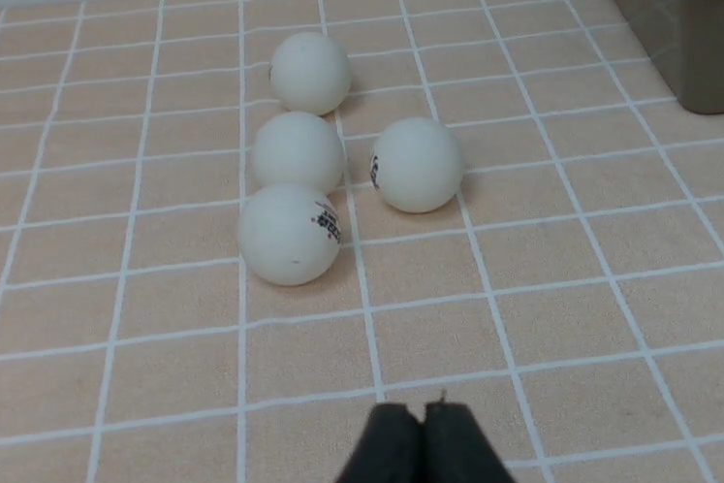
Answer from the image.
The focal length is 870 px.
What does the ball @ (419, 156) measure across in millimeters? Leave out the unit. -> 39
I'd like the distance from the camera to the ball @ (419, 156). [millimeters] Leave out the unit. -> 357
